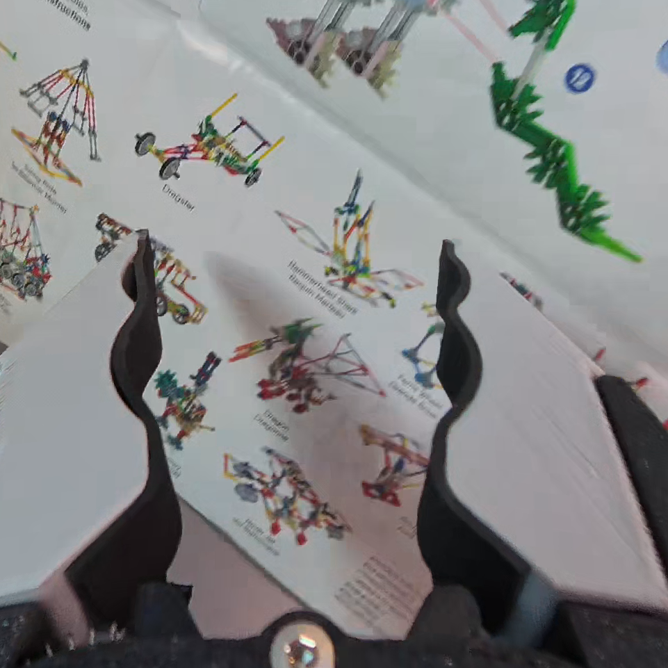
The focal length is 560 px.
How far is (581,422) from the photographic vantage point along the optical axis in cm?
8.5

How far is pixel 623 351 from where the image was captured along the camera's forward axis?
15.4 centimetres

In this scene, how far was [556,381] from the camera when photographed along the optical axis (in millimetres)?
93

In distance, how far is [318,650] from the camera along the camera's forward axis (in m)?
0.055

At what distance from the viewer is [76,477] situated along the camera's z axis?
0.238ft

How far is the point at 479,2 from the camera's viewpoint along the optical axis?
0.136 meters

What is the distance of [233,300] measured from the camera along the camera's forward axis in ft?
0.591

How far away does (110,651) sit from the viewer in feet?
0.173

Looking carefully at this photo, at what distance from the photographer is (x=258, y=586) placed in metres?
0.213
